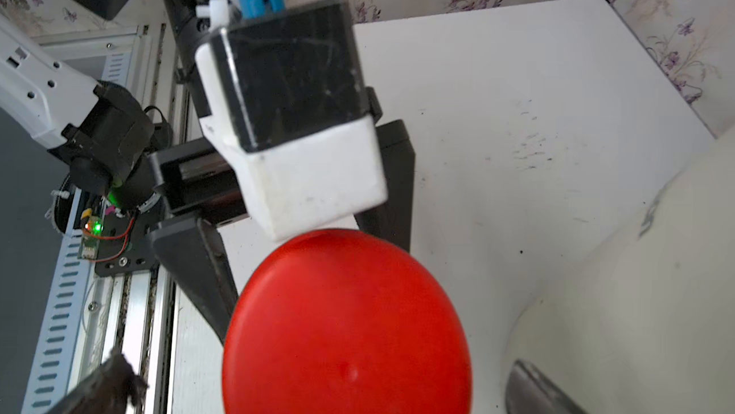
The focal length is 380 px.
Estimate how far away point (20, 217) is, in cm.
47.8
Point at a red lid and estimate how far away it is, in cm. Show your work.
Pixel: (348, 364)
Opposite edges: (222, 368), (470, 368)
Apparent size = 470 - 222 = 248 px
Physical size: about 6.6 cm
Distance from the camera = focal length * physical size / apparent size = 380 * 6.6 / 248 = 10.1 cm
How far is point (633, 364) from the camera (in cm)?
18.6
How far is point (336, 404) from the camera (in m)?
0.099
